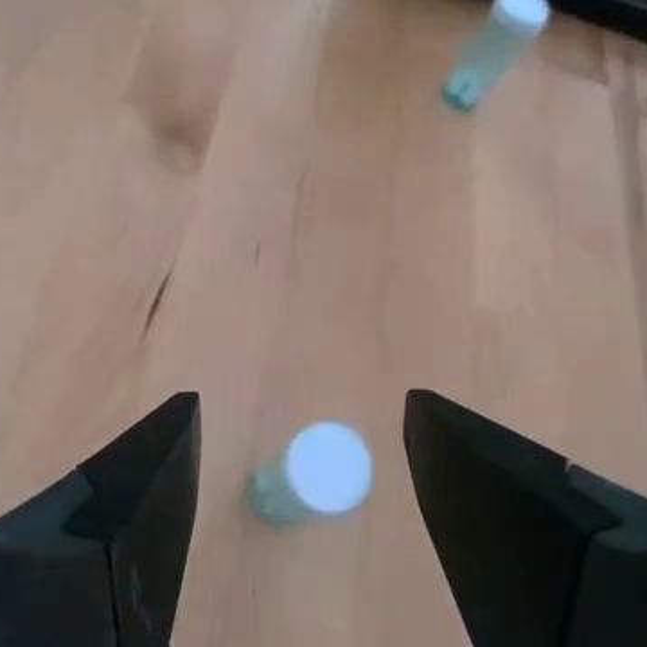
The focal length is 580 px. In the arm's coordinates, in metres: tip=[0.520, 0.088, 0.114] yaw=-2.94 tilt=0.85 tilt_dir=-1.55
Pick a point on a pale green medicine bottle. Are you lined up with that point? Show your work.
Pale green medicine bottle: at (311, 471)
Going straight down, the gripper lands at: (220, 515)
Error right in the picture ≈ 0.017 m
Error up in the picture ≈ 0.005 m
Picture right, in the arm's axes = (cos(yaw), sin(yaw)) = (cos(-2.94), sin(-2.94)) = (-0.980, -0.200)
Picture up, in the arm's axes = (-sin(yaw), cos(yaw)) = (0.200, -0.980)
Move = error right × picture right + error up × picture up = 0.017 × (-0.980, -0.200) + 0.005 × (0.200, -0.980) = (-0.016, -0.008) m
Target = tip + move = (0.520, 0.088) + (-0.016, -0.008) = (0.504, 0.080) m
Distance to move = √((-0.016)² + (-0.008)²) = 0.018 m
Lined up (within 0.02 m)? 0.018 < 0.02, so yes
